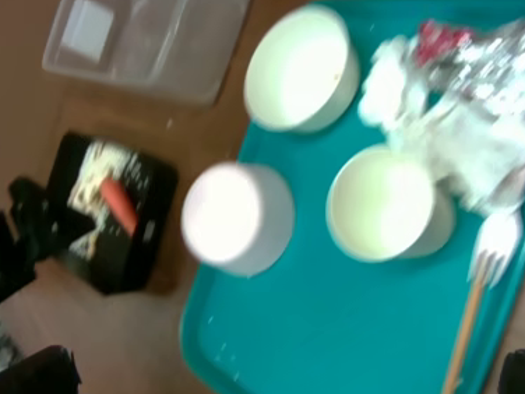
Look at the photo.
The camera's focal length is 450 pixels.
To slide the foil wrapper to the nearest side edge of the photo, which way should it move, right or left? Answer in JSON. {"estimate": "right"}
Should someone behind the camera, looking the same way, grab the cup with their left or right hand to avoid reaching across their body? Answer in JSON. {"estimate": "right"}
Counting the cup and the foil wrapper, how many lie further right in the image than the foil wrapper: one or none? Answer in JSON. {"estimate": "none"}
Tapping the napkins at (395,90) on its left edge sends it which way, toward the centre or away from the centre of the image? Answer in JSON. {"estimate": "away from the centre"}
